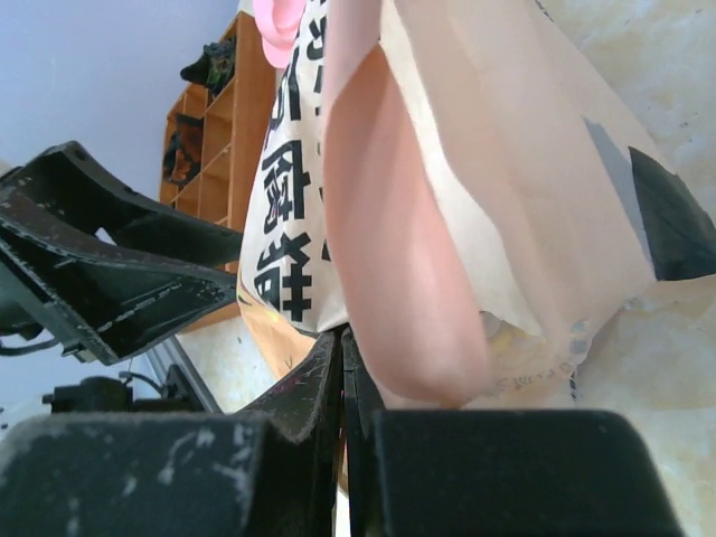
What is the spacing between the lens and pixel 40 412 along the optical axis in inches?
17.29

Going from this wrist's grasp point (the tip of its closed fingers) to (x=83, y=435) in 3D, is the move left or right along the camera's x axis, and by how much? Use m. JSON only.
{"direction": "left", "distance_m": 0.017}

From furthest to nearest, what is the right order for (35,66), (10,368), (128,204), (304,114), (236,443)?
(10,368) > (35,66) > (128,204) > (304,114) > (236,443)

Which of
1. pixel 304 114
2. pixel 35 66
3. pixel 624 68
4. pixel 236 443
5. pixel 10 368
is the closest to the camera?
pixel 236 443

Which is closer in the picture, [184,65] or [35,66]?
[35,66]

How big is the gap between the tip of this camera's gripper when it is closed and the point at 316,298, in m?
0.02

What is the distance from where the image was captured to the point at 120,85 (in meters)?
0.66

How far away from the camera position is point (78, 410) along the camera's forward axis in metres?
0.45

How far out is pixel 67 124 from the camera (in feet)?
2.08

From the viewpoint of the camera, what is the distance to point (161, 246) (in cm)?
27.6

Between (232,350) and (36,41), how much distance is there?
1.651 ft

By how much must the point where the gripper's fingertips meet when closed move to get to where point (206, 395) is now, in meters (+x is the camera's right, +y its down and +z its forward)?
(-0.182, 0.131, 0.386)

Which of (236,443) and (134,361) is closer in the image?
(236,443)

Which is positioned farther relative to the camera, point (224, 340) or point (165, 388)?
point (165, 388)

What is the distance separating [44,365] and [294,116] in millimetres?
785

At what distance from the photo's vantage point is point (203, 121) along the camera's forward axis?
0.55 meters

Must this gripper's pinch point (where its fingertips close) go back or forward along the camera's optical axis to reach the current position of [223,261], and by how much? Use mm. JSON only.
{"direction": "forward", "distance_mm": 138}

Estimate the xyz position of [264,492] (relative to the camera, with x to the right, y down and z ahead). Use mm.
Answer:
(-7, 16, 31)

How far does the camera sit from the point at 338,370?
103 millimetres

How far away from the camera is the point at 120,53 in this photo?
0.64 meters

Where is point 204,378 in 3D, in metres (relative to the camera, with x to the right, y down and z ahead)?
(-0.193, 0.134, 0.549)

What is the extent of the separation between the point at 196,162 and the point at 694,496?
0.53m

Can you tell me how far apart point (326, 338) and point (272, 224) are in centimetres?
4.1

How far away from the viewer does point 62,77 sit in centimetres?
61.3

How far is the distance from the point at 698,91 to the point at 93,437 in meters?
0.25

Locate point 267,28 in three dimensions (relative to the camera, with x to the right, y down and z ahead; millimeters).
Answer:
(-64, -173, 308)
